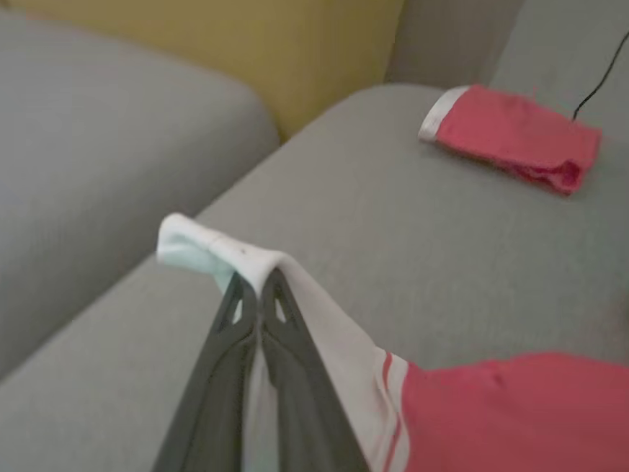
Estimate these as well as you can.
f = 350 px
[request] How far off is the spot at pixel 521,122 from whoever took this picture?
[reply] 34.6 cm
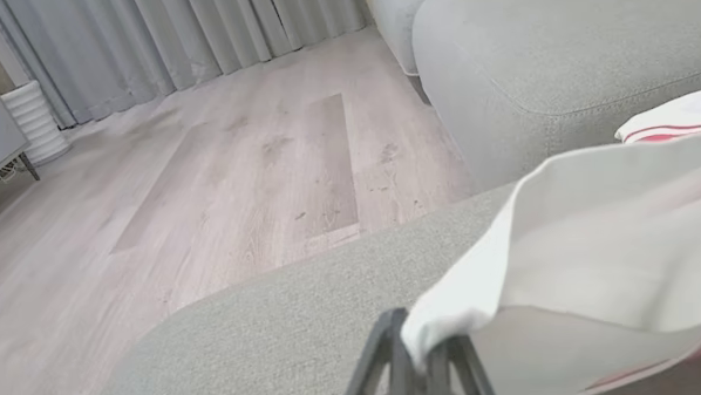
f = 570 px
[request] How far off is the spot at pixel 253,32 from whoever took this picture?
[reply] 367.0 cm
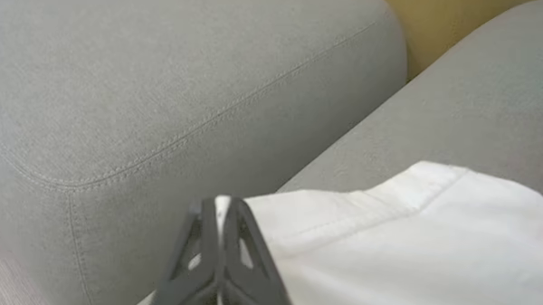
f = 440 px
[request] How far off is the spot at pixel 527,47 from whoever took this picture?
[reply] 47.6 cm
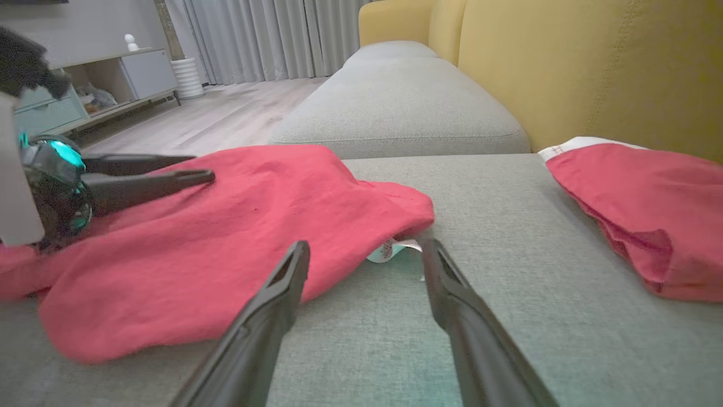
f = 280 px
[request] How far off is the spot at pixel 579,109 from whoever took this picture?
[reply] 44.2 cm
